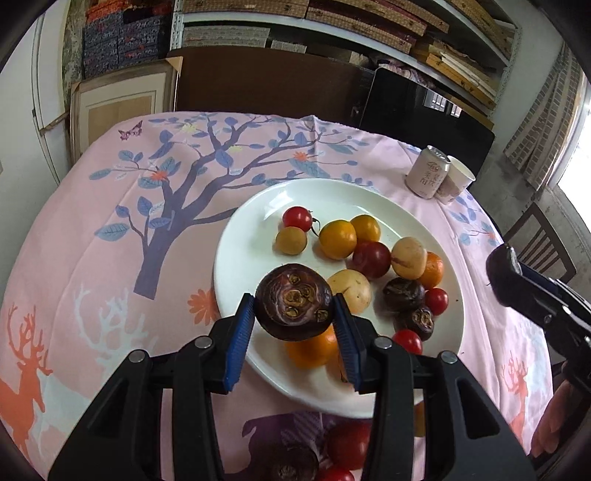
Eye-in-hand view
In this picture, how far from the camera is pixel (x=300, y=242)?
A: 39.8 centimeters
B: 21.1 centimeters
-> B
In this picture, how far from the camera is pixel (x=462, y=106)?
A: 286.7 centimeters
B: 84.2 centimeters
C: 155.4 centimeters
D: 529.1 centimeters
-> B
In this picture, how far from the camera is pixel (x=235, y=227)?
A: 27.7 centimeters
B: 19.6 centimeters
-> B
